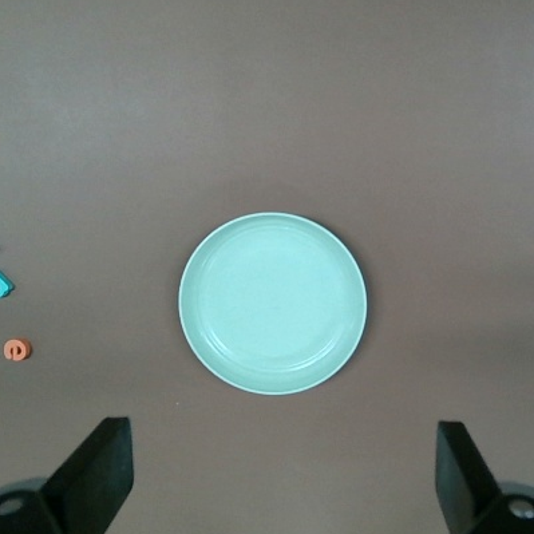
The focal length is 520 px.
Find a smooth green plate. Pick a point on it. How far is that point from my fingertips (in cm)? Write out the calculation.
Where the fingertips would meet: pixel (289, 432), depth ≈ 16.4 cm
Smooth green plate: pixel (273, 296), depth ≈ 56.4 cm
Forward = object depth - fingertip depth = 56.4 - 16.4 = 40.0 cm
Right of the fingertips ≈ -4.3 cm
Down from the fingertips ≈ -0.3 cm
Distance = √(forward² + right² + down²) = √(40.0² + (-4.3)² + (-0.3)²) = 40.2 cm
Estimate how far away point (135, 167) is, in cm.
55.3
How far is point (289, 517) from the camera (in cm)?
61.0
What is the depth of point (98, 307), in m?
0.58
